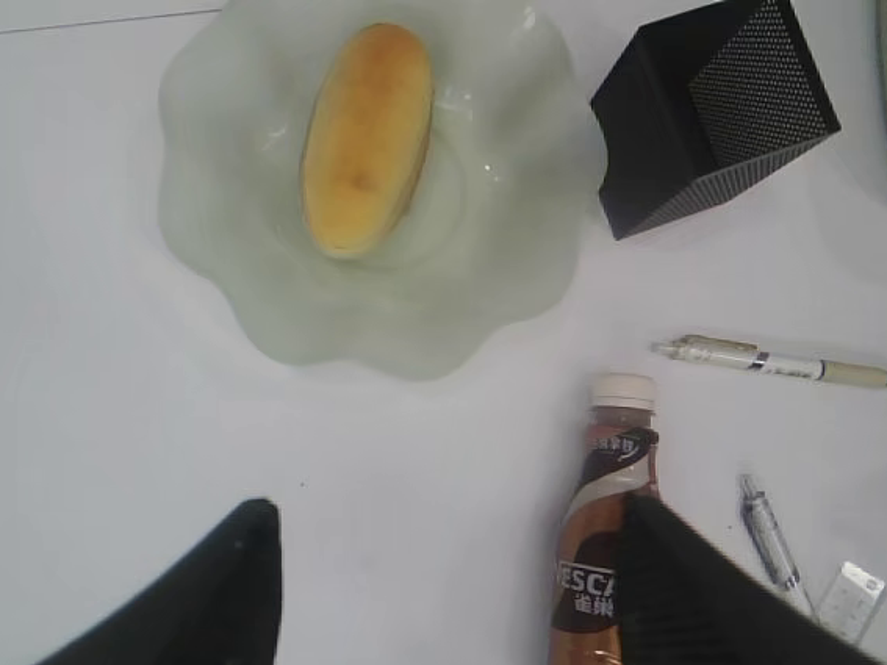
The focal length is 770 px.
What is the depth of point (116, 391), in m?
0.403
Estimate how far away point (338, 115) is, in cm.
36.2
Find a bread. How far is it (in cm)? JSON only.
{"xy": [366, 136], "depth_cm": 36.0}
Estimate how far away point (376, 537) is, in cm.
40.6
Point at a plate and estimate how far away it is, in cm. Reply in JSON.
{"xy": [477, 258], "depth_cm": 42.0}
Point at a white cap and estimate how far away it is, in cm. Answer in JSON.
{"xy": [617, 390], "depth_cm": 38.6}
